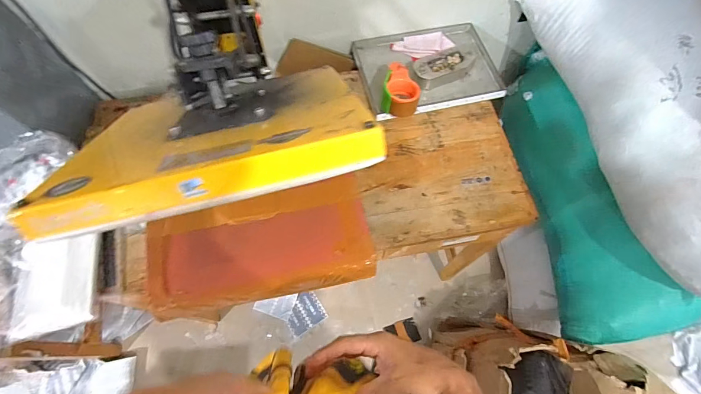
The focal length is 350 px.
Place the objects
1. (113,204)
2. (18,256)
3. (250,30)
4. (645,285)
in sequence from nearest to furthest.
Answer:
(113,204)
(250,30)
(18,256)
(645,285)

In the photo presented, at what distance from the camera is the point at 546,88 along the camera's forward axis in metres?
1.074

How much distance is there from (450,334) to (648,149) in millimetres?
819

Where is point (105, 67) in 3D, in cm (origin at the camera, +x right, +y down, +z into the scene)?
(-59.8, -31.8, 87.5)

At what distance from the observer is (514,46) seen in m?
1.146

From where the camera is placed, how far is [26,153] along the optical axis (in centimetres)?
73.6

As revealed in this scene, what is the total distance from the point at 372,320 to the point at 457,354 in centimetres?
42.5

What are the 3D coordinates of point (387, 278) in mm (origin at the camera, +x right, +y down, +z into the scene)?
(154, 337, 1459)

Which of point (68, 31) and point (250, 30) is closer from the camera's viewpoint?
point (250, 30)

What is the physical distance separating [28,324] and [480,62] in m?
1.168

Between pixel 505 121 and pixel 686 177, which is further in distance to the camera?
pixel 505 121

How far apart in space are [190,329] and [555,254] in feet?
4.375

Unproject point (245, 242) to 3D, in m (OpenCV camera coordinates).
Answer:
(-0.178, 0.078, 0.608)

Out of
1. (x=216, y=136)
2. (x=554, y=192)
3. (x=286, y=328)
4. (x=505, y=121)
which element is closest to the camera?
(x=216, y=136)

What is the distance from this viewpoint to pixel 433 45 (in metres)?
0.981

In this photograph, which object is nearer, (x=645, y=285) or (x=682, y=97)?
(x=682, y=97)

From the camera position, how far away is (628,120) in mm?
756

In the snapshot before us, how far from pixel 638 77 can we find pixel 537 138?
35.5 cm

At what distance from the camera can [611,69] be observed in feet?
2.612

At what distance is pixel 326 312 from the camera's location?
1421 mm

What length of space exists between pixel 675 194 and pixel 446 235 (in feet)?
1.513

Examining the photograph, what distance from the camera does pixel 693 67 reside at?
0.683 meters

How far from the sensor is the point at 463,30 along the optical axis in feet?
3.327
